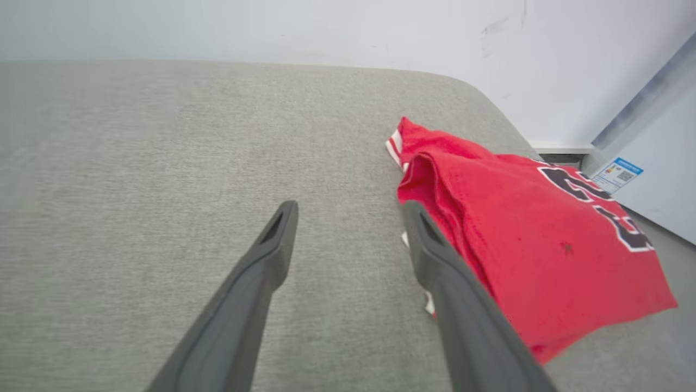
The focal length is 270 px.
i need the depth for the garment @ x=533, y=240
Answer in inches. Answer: 5.8
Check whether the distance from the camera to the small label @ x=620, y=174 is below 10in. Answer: No
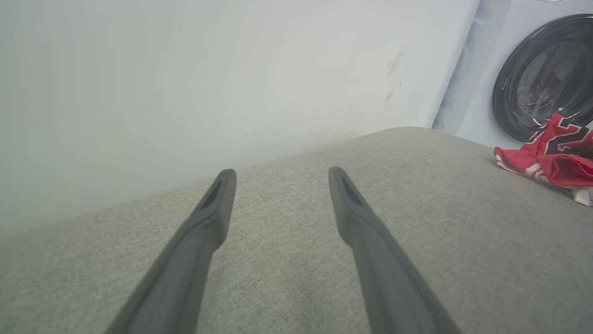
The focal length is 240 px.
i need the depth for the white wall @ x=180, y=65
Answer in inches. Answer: 12.3
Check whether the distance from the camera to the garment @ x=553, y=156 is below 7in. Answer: No
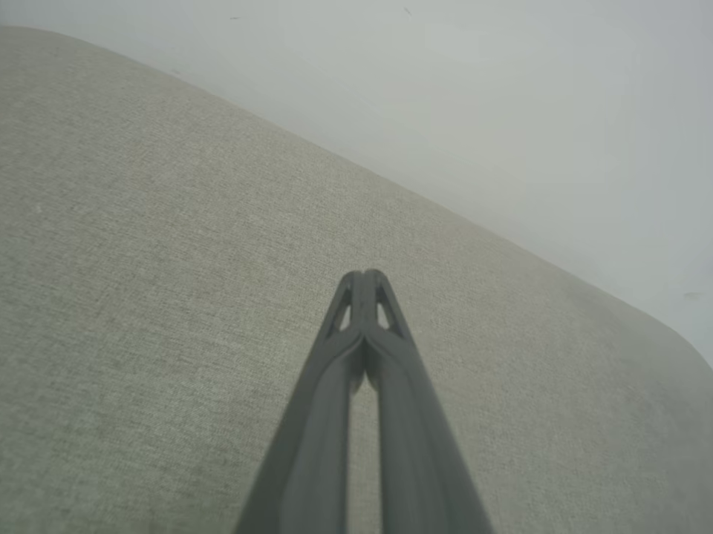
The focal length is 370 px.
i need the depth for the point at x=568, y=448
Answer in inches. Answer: 10.5
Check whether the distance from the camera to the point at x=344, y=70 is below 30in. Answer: Yes
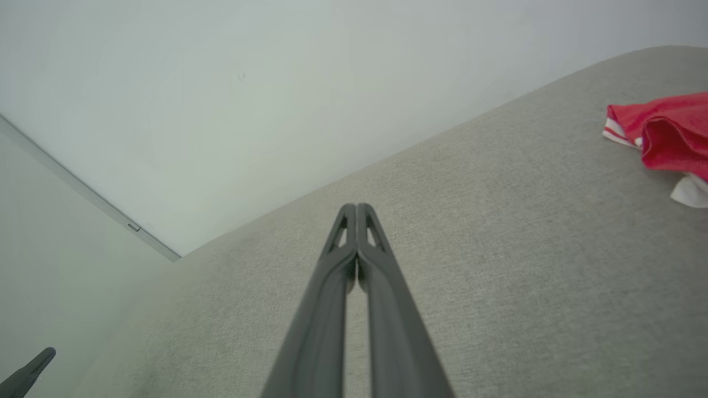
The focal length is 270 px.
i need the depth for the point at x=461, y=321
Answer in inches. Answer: 7.7
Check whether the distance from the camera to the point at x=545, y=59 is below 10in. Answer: No
